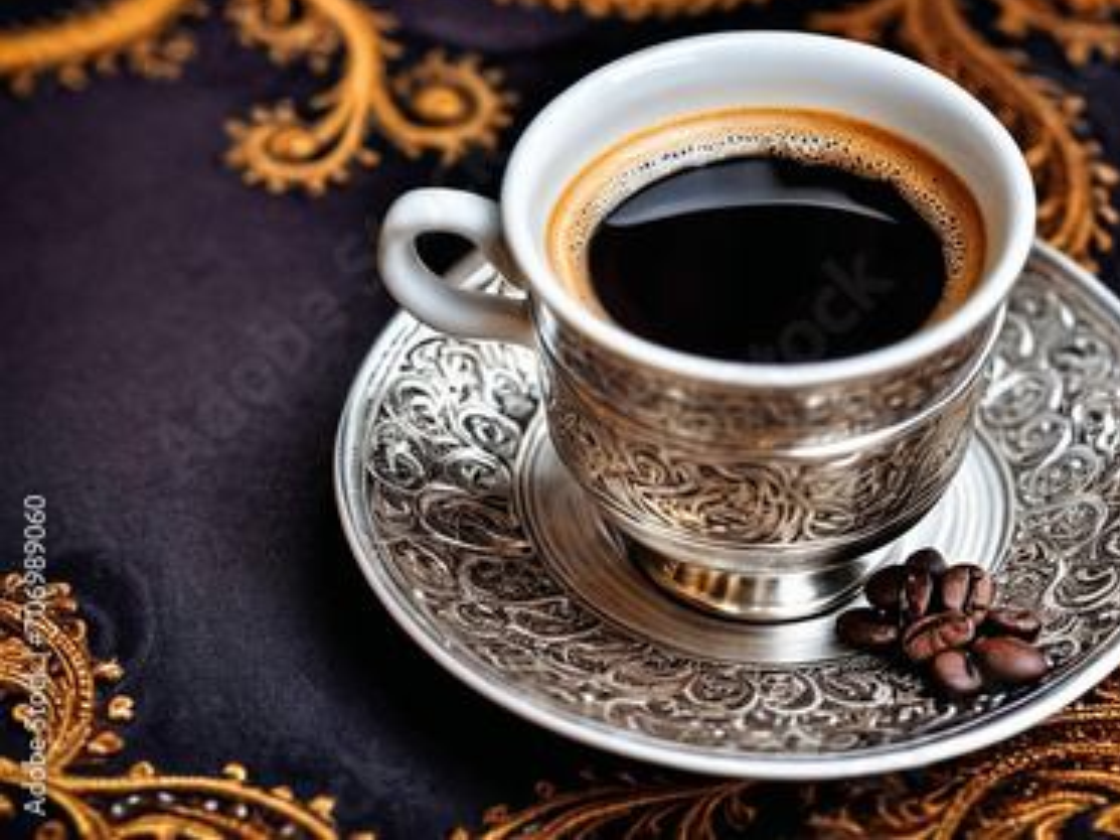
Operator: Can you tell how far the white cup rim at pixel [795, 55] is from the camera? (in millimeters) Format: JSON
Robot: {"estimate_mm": 349}
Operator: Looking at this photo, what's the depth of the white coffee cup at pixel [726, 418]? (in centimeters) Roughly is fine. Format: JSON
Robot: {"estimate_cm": 31}
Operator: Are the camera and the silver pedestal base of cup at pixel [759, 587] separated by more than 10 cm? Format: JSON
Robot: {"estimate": true}
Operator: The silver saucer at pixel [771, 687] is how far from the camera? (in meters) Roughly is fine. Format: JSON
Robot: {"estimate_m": 0.33}
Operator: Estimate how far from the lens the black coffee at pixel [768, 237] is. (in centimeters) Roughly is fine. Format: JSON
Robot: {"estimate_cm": 35}
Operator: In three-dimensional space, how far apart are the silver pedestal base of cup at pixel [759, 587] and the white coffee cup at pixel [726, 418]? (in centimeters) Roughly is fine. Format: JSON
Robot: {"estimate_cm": 4}
